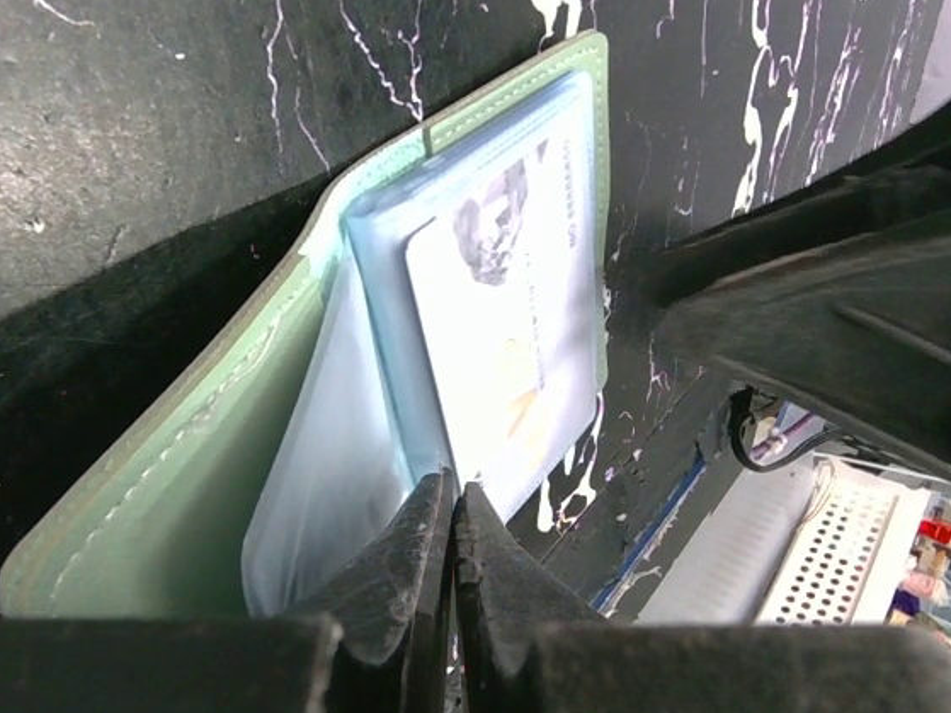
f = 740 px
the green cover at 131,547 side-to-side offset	44 millimeters to the left
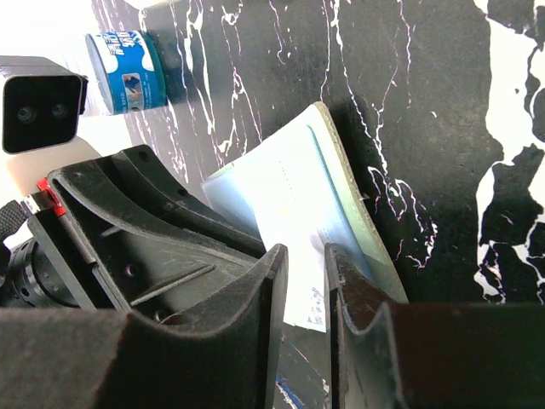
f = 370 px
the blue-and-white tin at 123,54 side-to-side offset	146 millimeters to the left
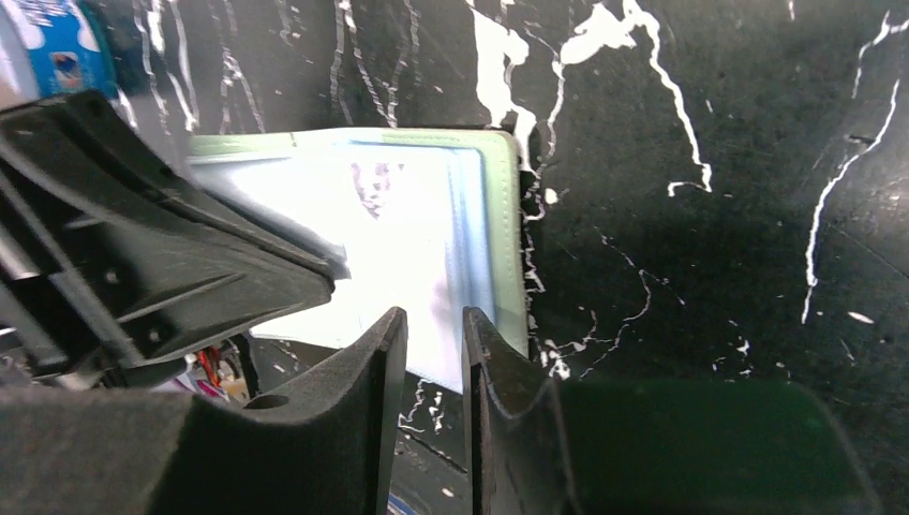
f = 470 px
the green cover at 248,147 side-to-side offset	76 millimeters to the left
